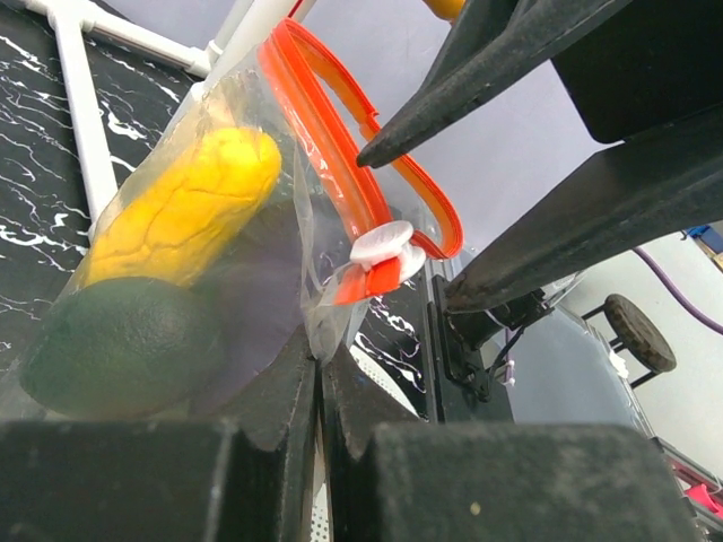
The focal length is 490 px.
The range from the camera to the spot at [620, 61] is 0.135m.
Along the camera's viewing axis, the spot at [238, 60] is 0.259m out.
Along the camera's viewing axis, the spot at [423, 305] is 0.678m out.
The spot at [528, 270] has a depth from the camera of 0.103m.
